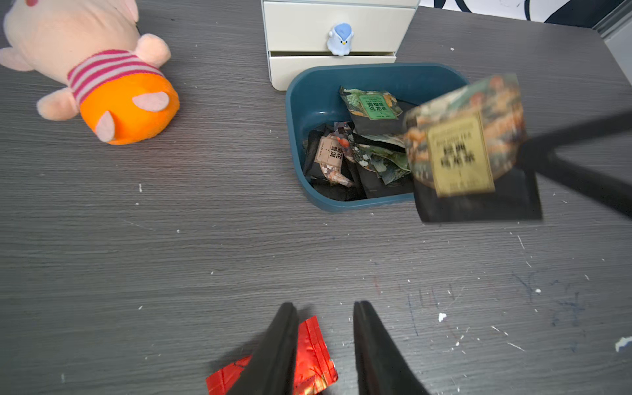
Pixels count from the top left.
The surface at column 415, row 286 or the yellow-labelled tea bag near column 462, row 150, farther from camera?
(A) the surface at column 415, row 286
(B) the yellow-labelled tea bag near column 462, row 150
A
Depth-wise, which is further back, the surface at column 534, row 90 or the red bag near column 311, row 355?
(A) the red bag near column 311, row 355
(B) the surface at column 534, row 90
B
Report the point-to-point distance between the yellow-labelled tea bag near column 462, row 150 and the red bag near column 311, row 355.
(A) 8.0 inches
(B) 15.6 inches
A
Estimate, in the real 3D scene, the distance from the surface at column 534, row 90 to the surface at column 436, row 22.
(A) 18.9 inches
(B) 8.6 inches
B
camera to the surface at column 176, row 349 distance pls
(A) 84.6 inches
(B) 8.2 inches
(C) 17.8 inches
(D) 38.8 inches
B
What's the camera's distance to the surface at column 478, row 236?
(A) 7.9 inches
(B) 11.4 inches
B
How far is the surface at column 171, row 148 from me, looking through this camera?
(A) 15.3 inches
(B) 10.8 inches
B
